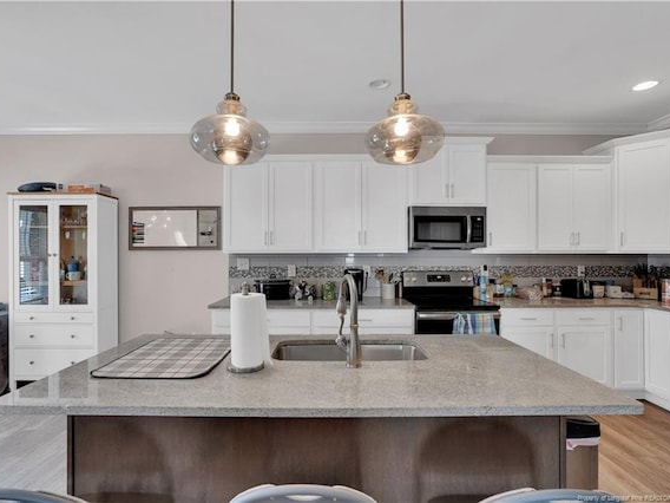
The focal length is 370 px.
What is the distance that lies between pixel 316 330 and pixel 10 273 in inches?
112

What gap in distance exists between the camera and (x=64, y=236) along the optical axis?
11.3ft

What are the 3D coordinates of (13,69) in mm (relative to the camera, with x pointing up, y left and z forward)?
(1280, 2258, 2568)

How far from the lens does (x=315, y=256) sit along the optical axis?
376 centimetres

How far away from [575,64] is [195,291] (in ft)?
12.2

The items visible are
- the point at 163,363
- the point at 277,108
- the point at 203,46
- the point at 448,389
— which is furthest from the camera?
the point at 277,108

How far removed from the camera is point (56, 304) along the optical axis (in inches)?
133

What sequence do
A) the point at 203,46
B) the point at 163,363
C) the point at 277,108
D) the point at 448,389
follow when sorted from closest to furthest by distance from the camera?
the point at 448,389 → the point at 163,363 → the point at 203,46 → the point at 277,108

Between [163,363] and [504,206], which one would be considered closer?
[163,363]

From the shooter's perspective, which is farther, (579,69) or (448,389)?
(579,69)

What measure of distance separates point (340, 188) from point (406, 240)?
2.52 feet

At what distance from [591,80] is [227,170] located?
3.01 meters

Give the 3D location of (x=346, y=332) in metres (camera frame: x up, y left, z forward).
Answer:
(-0.62, -0.08, 2.86)

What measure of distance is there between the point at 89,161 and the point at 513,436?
4.29 meters

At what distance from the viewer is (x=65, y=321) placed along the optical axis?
3.37 metres

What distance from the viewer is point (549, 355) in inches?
129

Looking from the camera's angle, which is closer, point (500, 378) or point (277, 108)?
point (500, 378)

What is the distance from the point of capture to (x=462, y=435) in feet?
4.10

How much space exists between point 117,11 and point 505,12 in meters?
2.09

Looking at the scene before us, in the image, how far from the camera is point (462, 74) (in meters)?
2.73

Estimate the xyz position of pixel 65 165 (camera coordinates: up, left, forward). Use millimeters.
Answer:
(879, 2770, 3770)

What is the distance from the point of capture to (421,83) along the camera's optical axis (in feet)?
9.39

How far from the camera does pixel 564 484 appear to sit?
1.23 meters
